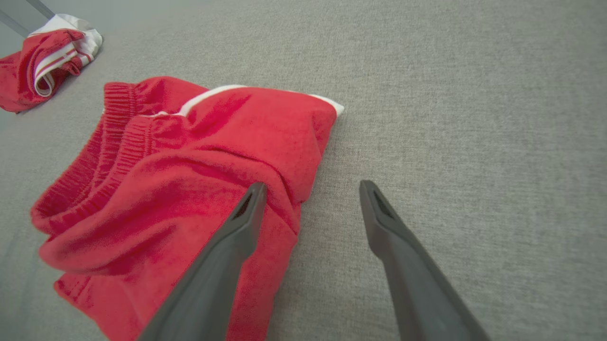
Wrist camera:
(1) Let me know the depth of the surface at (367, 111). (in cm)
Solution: About 15.8 centimeters from the camera.
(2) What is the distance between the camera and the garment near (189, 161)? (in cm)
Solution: 11.4 centimeters.
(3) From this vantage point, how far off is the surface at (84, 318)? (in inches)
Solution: It's about 6.4 inches away.
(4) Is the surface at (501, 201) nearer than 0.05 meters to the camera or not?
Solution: no
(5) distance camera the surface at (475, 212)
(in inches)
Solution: 4.6 inches.
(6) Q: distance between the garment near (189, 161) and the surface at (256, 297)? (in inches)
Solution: It comes to 2.8 inches.
